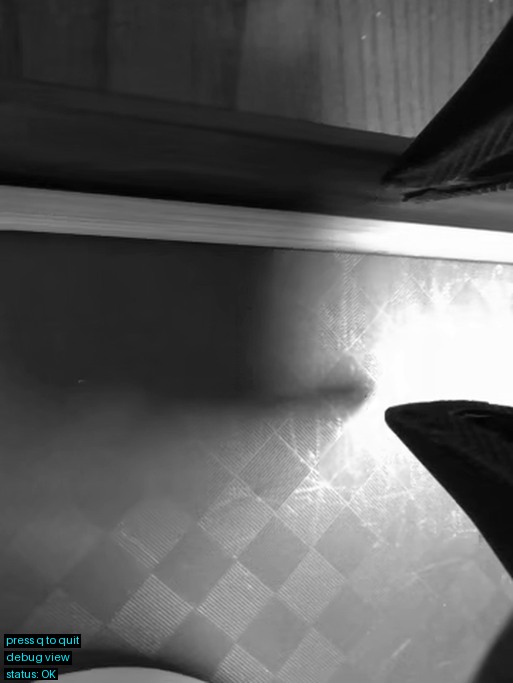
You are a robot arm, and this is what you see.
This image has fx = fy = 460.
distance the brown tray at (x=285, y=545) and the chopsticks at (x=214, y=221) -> 0.072 m
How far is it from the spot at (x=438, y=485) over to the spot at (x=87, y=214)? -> 0.102 m
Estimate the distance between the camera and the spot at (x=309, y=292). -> 0.104 m
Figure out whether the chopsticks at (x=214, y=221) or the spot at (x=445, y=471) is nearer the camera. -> the spot at (x=445, y=471)
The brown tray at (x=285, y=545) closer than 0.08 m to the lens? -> no
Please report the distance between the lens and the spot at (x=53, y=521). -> 0.091 m
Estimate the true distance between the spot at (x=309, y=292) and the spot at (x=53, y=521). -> 0.070 m
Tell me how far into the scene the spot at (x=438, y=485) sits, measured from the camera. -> 0.117 m
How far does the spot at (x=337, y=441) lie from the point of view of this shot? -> 0.108 m
